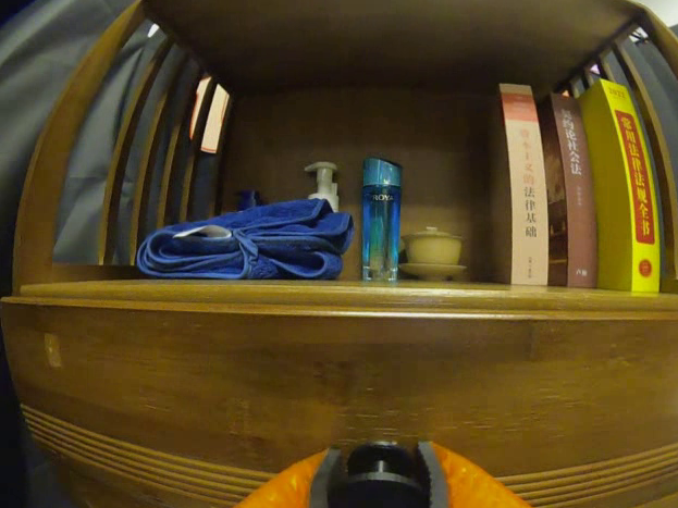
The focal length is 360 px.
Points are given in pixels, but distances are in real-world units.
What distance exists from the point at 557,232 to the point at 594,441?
288 millimetres

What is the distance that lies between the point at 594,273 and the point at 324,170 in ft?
1.29

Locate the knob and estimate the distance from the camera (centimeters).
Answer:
[378,496], 10.0 centimeters

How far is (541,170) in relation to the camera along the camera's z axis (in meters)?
0.34

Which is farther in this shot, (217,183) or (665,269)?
(217,183)

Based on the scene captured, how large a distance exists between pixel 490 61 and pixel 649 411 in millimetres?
551

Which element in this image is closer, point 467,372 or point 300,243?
point 467,372

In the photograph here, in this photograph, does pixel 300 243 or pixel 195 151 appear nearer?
pixel 300 243

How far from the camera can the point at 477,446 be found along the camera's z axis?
0.14 m

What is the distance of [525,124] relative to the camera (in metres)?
0.35

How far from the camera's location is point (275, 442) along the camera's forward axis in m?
0.15

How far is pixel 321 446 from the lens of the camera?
0.475 ft

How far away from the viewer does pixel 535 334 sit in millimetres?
141

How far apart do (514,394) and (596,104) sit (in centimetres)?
39.6

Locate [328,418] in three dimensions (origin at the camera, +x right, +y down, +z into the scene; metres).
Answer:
(-0.006, 0.086, 0.147)

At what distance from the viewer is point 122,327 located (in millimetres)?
162

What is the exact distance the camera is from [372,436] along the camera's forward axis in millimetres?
143

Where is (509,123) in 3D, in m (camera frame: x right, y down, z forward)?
(0.187, -0.182, 0.353)
